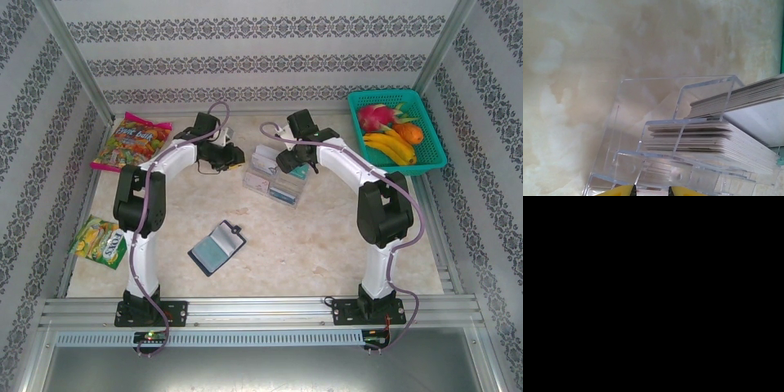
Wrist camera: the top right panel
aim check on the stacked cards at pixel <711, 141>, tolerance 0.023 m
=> no
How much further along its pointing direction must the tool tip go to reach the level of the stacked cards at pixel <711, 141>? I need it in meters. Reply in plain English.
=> For the fingertips to be even with the stacked cards at pixel <711, 141>, the arm must advance 0.016 m.
